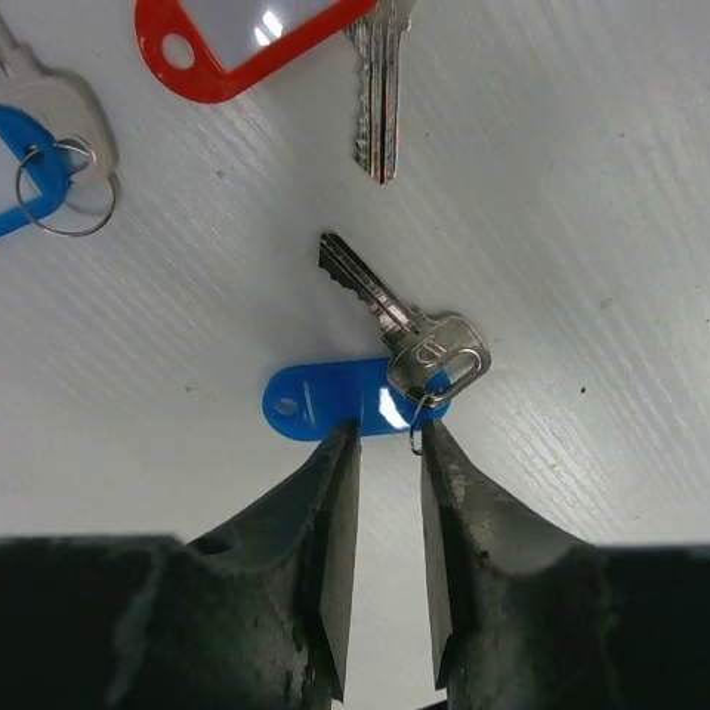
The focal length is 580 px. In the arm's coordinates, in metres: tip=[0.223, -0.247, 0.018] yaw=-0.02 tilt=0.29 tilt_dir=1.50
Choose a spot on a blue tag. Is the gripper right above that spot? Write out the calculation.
Blue tag: pixel (306, 398)
Where the gripper would land: (387, 424)
Error right in the picture ≈ -0.020 m
Error up in the picture ≈ 0.009 m
Picture right, in the arm's axes = (cos(yaw), sin(yaw)) = (cos(-0.02), sin(-0.02)) = (1.000, -0.020)
Picture up, in the arm's axes = (-sin(yaw), cos(yaw)) = (0.020, 1.000)
Move = error right × picture right + error up × picture up = -0.020 × (1.000, -0.020) + 0.009 × (0.020, 1.000) = (-0.020, 0.009) m
New position = tip + move = (0.223, -0.247) + (-0.020, 0.009) = (0.203, -0.238) m
Distance to move = √((-0.020)² + 0.009²) = 0.022 m
Lined up (within 0.02 m)? 0.022 ≥ 0.02, so no
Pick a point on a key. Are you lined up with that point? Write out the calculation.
Key: pixel (441, 340)
Where the gripper would land: (387, 424)
Error right in the picture ≈ 0.012 m
Error up in the picture ≈ 0.025 m
Picture right, in the arm's axes = (cos(yaw), sin(yaw)) = (cos(-0.02), sin(-0.02)) = (1.000, -0.020)
Picture up, in the arm's axes = (-sin(yaw), cos(yaw)) = (0.020, 1.000)
Move = error right × picture right + error up × picture up = 0.012 × (1.000, -0.020) + 0.025 × (0.020, 1.000) = (0.013, 0.025) m
New position = tip + move = (0.223, -0.247) + (0.013, 0.025) = (0.236, -0.222) m
Distance to move = √(0.013² + 0.025²) = 0.028 m
Lined up (within 0.02 m)? 0.028 ≥ 0.02, so no
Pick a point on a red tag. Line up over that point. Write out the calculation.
Red tag: pixel (207, 51)
Where the gripper would land: (387, 424)
Error right in the picture ≈ -0.032 m
Error up in the picture ≈ 0.087 m
Picture right, in the arm's axes = (cos(yaw), sin(yaw)) = (cos(-0.02), sin(-0.02)) = (1.000, -0.020)
Picture up, in the arm's axes = (-sin(yaw), cos(yaw)) = (0.020, 1.000)
Move = error right × picture right + error up × picture up = -0.032 × (1.000, -0.020) + 0.087 × (0.020, 1.000) = (-0.030, 0.088) m
New position = tip + move = (0.223, -0.247) + (-0.030, 0.088) = (0.193, -0.159) m
Distance to move = √((-0.030)² + 0.088²) = 0.093 m
Lined up before moving (within 0.02 m)? 0.093 ≥ 0.02, so no
